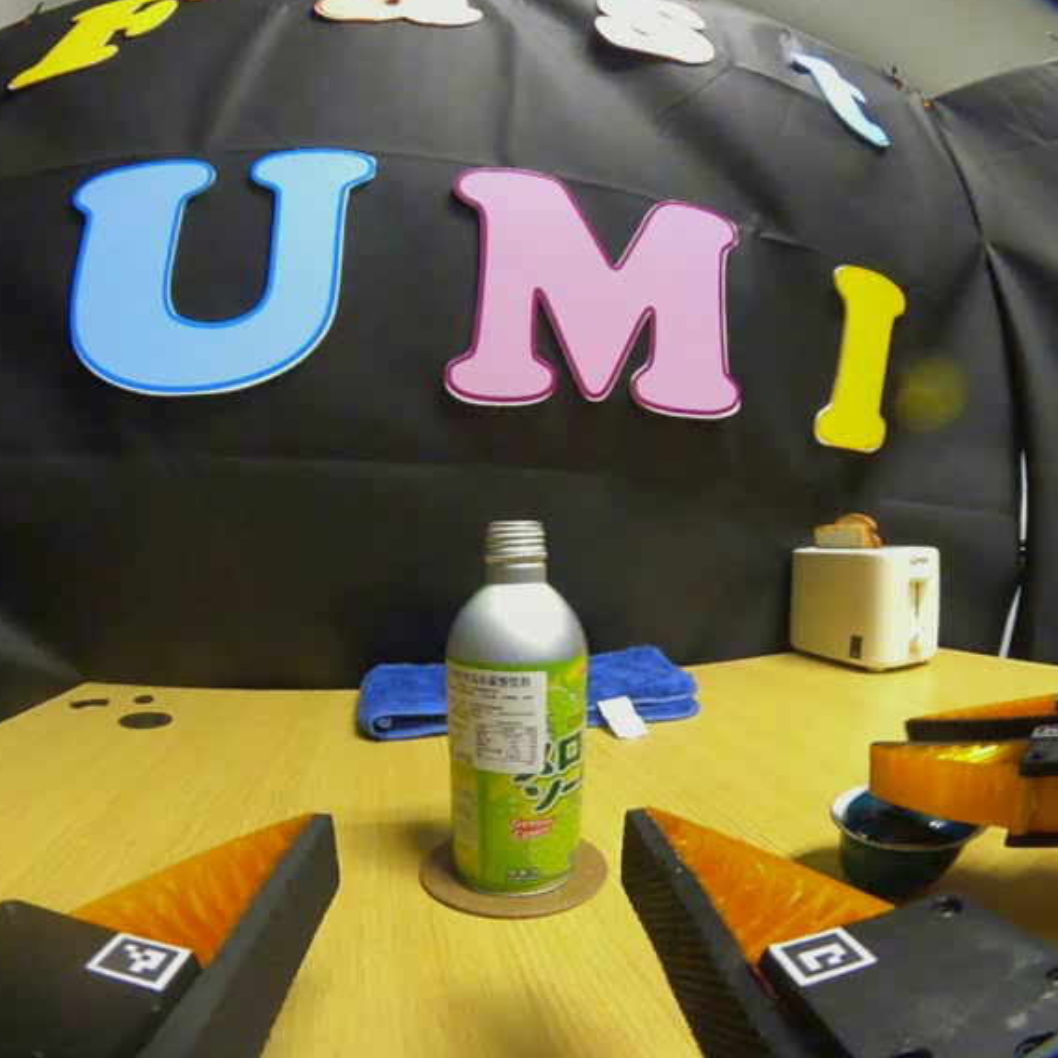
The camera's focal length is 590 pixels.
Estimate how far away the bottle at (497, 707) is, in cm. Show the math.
Real size ≈ 6.3 cm
Edges: (449, 707), (586, 707)
Size in pixels = 586 - 449 = 137 px
Distance = focal length · real size / size in pixels = 590 · 6.3 / 137 = 27.1 cm
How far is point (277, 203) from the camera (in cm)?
51.6
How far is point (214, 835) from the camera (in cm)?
31.0
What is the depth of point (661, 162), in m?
0.605
